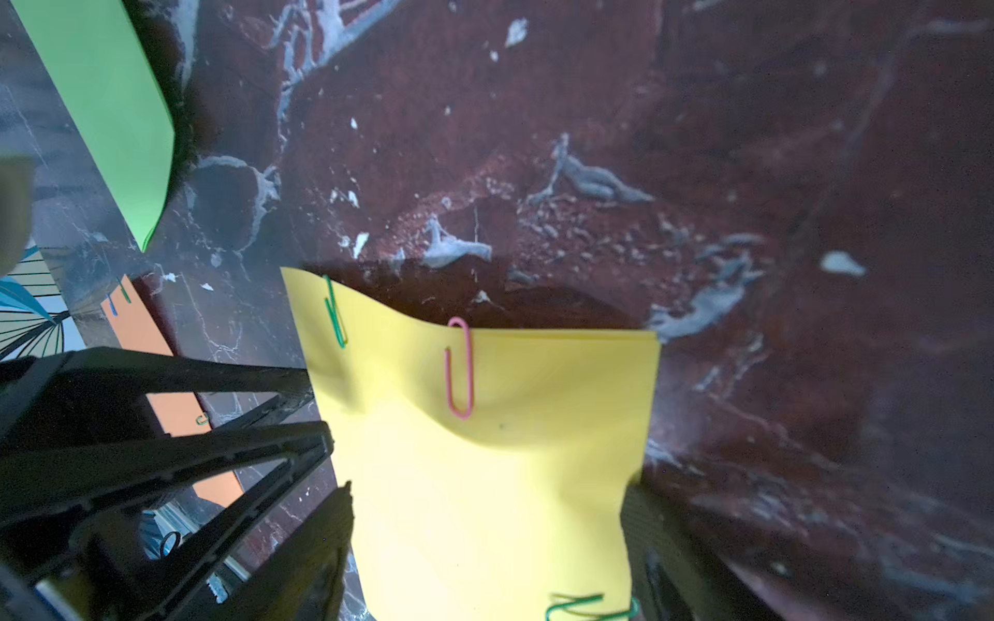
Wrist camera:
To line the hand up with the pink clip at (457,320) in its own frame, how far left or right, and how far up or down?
Left: 1.1 cm, up: 3.5 cm.
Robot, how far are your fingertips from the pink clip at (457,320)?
5.0 cm.
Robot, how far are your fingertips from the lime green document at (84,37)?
29.1 cm.
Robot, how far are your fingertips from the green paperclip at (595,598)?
5.2 cm.
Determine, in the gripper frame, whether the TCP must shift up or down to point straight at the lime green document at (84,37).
Up.
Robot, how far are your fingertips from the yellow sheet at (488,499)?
3.0 cm.
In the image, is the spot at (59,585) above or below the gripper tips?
Below.
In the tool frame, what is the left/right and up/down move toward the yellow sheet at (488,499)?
Left: 0.1 cm, down: 2.3 cm.
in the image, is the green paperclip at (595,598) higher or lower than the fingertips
Lower.
